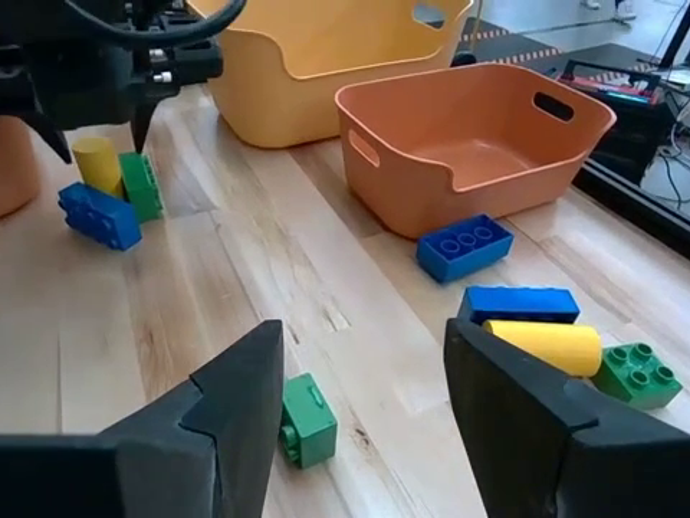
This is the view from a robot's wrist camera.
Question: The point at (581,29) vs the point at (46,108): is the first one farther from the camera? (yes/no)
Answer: Yes

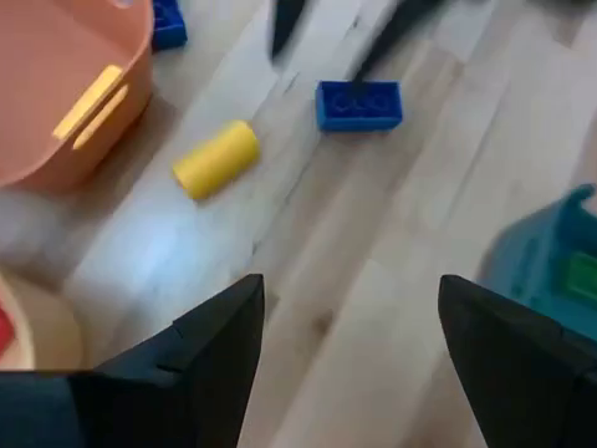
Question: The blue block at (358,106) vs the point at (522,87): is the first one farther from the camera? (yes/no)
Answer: No

